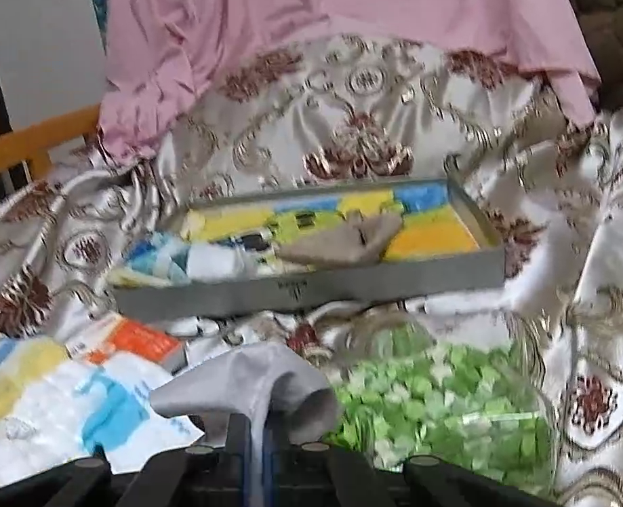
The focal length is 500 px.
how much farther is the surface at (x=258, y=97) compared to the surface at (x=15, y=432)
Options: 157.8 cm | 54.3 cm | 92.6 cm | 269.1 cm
54.3 cm

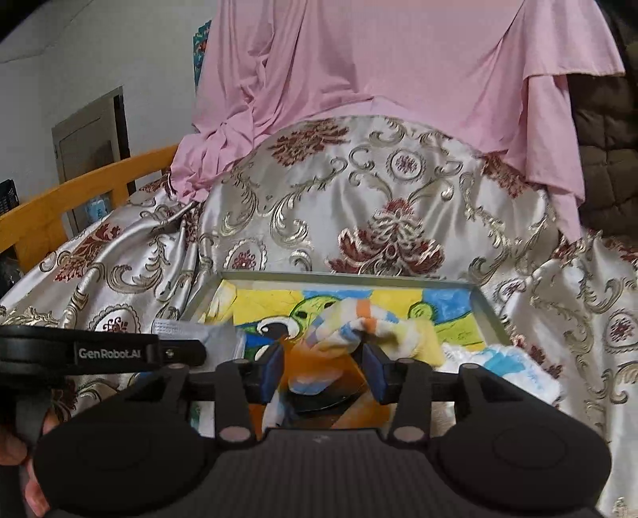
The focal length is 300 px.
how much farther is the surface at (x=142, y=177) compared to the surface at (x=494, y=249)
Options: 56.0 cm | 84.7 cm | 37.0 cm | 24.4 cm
24.4 cm

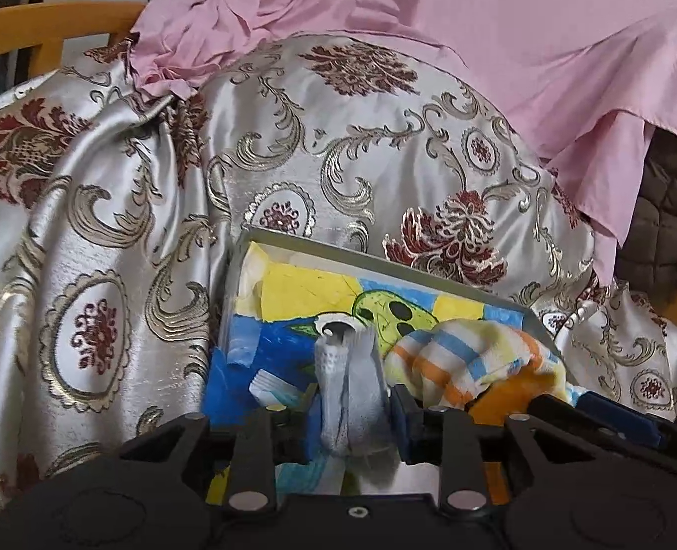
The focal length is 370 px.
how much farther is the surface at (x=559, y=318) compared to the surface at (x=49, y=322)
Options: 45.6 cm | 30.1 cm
30.1 cm

